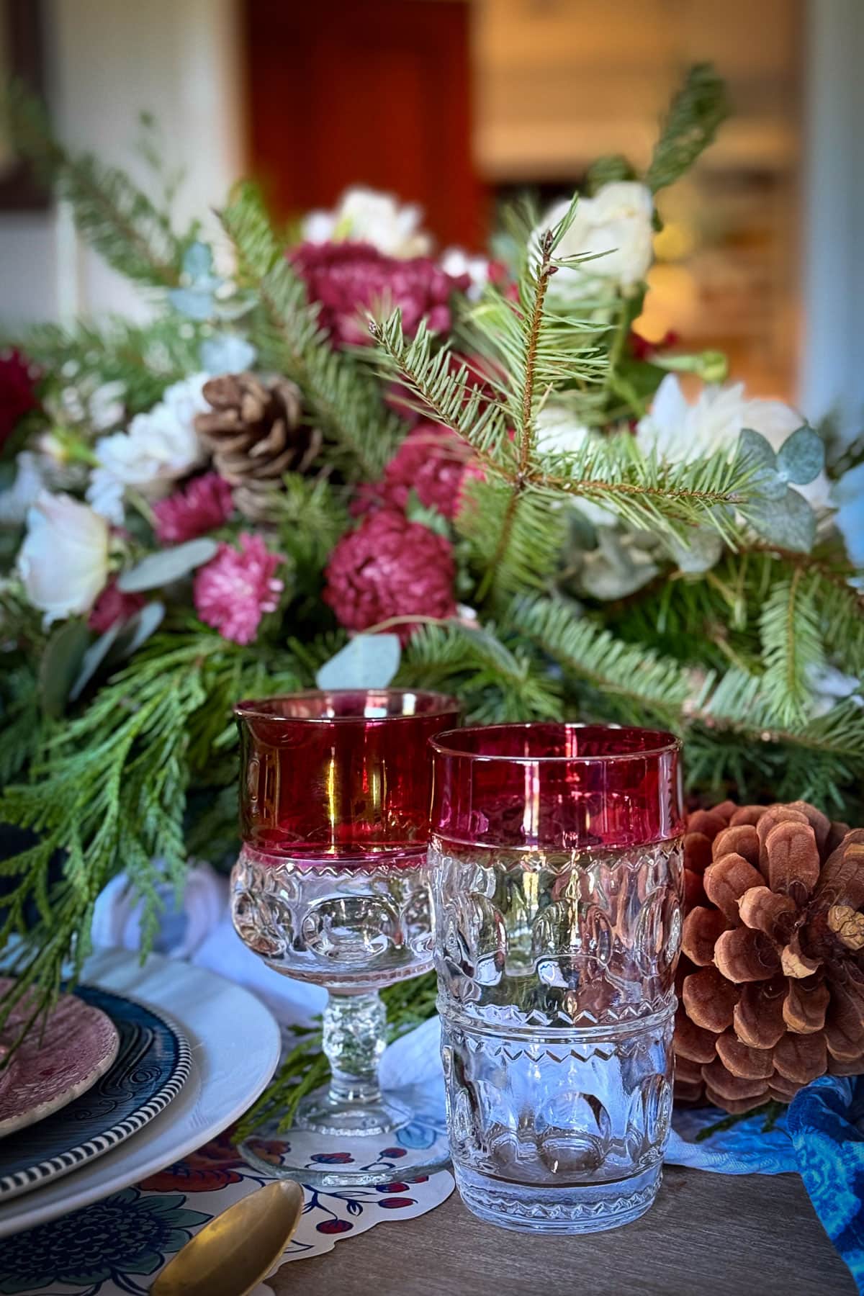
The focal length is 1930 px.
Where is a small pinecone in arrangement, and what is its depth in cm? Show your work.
Pixel: (255, 437)
Opposite edges: (244, 374), (267, 518)
Apparent span = √((267 − 244)² + (518 − 374)²) = 146 px
Real span ≈ 5.4 cm
Depth = focal length × real span / apparent span = 1930 × 5.4 / 146 = 71.4 cm
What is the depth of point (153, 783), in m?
0.65
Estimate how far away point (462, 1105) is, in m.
0.54
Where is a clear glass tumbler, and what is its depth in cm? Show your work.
Pixel: (559, 968)
Opposite edges: (554, 727), (559, 1229)
Apparent span = √((559 − 554)² + (1229 − 727)²) = 502 px
Real span ≈ 13.7 cm
Depth = focal length × real span / apparent span = 1930 × 13.7 / 502 = 52.7 cm
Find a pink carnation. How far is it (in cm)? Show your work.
Pixel: (374, 288)
Opposite edges: (301, 278), (464, 291)
Apparent span = √((464 − 301)² + (291 − 278)²) = 164 px
Real span ≈ 6.3 cm
Depth = focal length × real span / apparent span = 1930 × 6.3 / 164 = 74.1 cm
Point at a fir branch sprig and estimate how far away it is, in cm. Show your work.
Pixel: (309, 346)
Opposite edges: (228, 207), (379, 471)
Apparent span = √((379 − 228)² + (471 − 207)²) = 304 px
Real span ≈ 11.2 cm
Depth = focal length × real span / apparent span = 1930 × 11.2 / 304 = 71.1 cm
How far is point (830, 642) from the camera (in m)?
0.65
